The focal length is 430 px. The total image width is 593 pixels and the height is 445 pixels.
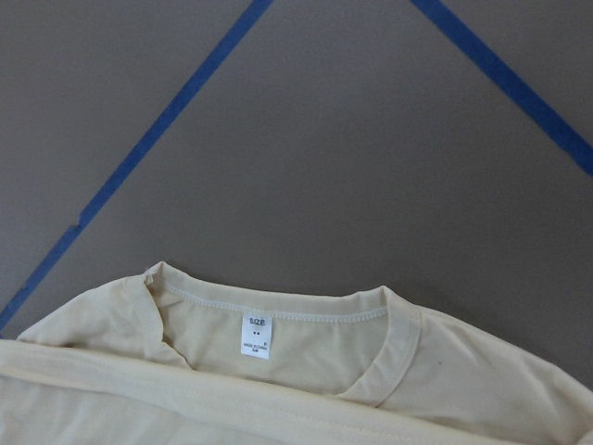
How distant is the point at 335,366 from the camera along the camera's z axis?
25.6cm

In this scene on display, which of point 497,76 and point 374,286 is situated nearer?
point 497,76

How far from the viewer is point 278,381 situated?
0.268 meters

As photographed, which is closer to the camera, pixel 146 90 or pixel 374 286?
pixel 374 286

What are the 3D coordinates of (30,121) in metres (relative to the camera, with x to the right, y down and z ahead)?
(-0.198, -0.073, 0.316)

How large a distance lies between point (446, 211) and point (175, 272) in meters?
0.170

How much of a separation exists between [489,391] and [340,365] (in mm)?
82

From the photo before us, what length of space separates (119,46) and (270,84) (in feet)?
0.375

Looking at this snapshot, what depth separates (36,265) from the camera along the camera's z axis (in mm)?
323

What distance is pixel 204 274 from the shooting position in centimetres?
28.0

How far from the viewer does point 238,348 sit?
273 mm

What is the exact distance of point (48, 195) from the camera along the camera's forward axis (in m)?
0.315

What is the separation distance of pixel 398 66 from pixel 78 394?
31.8 centimetres

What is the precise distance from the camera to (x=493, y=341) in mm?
227

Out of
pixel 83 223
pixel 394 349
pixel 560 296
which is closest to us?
pixel 560 296

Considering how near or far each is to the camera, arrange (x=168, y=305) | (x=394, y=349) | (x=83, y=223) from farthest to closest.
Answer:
(x=83, y=223) → (x=168, y=305) → (x=394, y=349)

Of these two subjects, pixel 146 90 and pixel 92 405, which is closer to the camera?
pixel 146 90

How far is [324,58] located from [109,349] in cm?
24.0

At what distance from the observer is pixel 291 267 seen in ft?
0.857

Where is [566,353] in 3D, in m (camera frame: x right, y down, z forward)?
(0.136, 0.067, 0.216)

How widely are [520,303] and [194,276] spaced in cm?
19.3

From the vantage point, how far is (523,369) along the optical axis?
22.3 centimetres

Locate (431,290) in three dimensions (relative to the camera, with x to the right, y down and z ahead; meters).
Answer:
(0.074, 0.038, 0.236)
